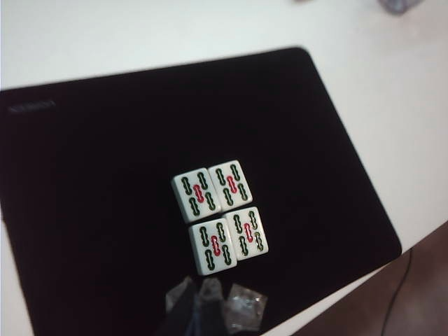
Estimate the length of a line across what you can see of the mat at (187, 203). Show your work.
Real size ≈ 37.2 cm
Endpoints: (7, 230), (367, 177)
Size in the image = √((367 - 7)² + (230 - 177)²) = 364 px
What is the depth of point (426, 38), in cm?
52.8
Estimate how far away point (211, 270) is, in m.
0.273
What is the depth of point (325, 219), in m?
0.352
